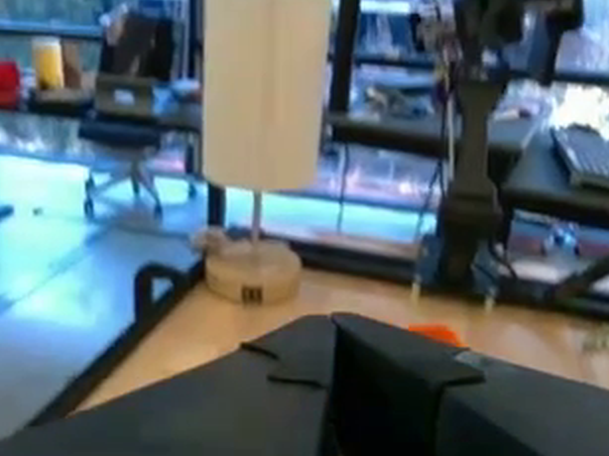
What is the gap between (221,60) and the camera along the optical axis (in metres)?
0.79

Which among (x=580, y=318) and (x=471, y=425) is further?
(x=580, y=318)

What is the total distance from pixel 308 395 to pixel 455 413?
0.01 metres

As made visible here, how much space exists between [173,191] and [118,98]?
4.113 feet

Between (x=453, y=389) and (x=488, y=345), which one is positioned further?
(x=488, y=345)

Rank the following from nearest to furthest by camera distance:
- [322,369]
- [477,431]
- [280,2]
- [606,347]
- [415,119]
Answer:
[477,431] → [322,369] → [280,2] → [606,347] → [415,119]

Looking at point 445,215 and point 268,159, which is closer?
point 268,159

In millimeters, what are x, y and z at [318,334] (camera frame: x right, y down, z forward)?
(2, 16, 97)

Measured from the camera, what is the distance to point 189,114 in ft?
7.36

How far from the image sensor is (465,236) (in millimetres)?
948

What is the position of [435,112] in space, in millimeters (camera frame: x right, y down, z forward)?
(303, -271, 1518)

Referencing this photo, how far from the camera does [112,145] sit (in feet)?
10.80

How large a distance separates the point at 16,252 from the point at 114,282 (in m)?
0.52

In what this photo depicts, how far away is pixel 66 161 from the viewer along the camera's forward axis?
3.71 m

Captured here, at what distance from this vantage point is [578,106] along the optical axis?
3290 mm

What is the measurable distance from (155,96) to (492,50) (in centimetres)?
173.2

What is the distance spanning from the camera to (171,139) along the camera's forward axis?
3.22 meters

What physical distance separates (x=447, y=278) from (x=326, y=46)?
15.54 inches

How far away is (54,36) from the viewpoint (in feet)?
11.69

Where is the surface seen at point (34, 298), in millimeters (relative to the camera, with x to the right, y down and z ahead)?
(-1039, 270, 2409)

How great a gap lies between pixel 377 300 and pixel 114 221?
2.46 m

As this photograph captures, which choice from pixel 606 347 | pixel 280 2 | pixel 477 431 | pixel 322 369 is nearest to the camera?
pixel 477 431

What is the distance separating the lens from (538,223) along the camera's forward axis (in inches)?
50.77
